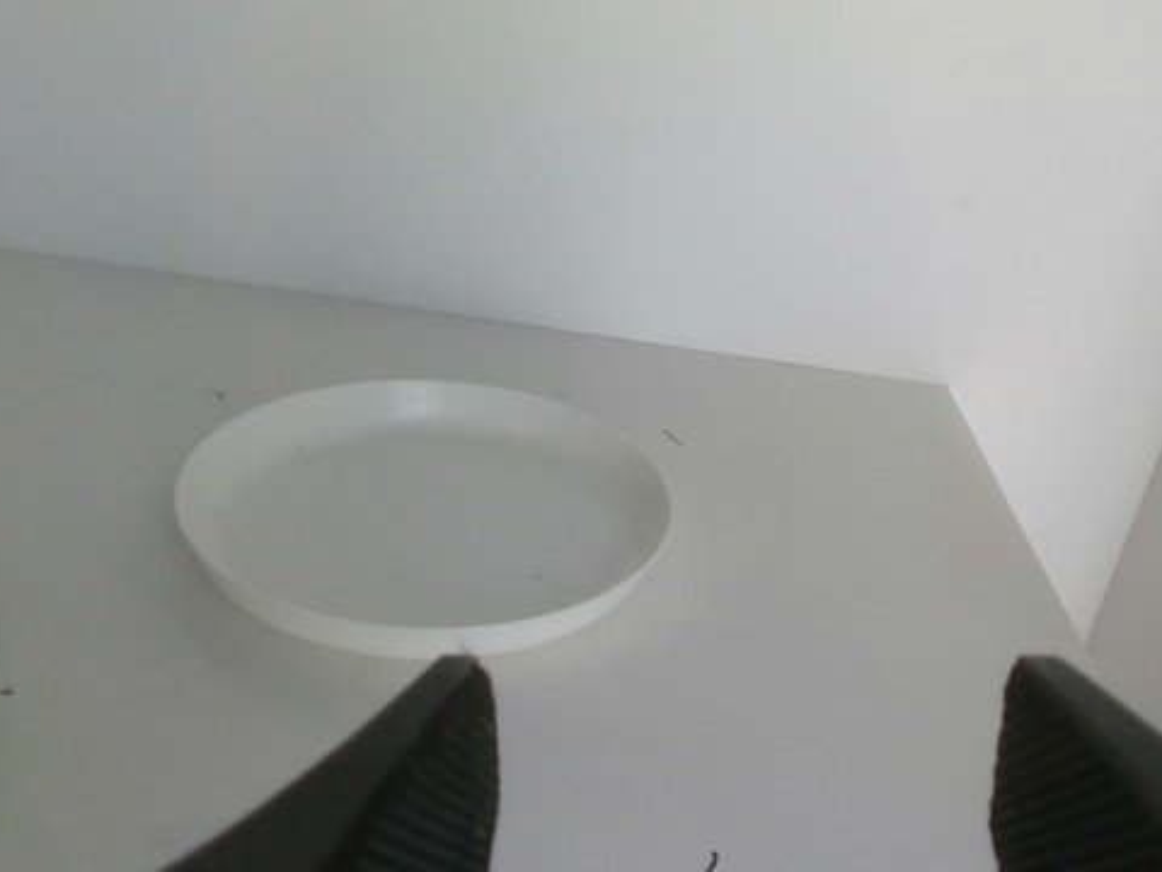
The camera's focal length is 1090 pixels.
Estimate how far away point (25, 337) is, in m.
0.532
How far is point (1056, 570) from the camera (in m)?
0.732
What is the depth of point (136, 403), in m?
0.496
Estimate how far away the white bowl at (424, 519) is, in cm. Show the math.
True span ≈ 18.2 cm
Edges: (180, 519), (669, 519)
Span in pixels = 669 − 180 = 489 px
Distance = focal length × true span ÷ span in pixels = 1090 × 18.2 ÷ 489 = 40.6 cm
